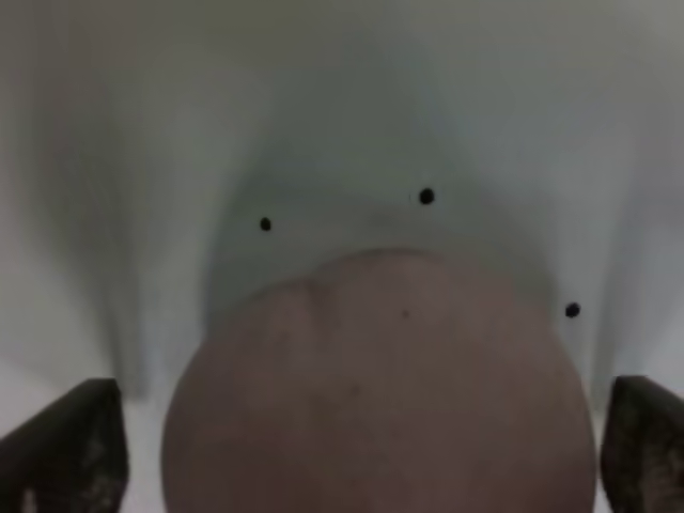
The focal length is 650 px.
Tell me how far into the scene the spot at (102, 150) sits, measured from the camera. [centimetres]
13.2 cm

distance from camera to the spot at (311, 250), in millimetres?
137 mm

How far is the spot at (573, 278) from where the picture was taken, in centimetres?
13.8 cm

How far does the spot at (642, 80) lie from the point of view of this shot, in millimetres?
128 mm

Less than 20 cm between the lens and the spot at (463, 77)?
Yes

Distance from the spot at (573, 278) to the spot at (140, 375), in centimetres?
9.6 cm

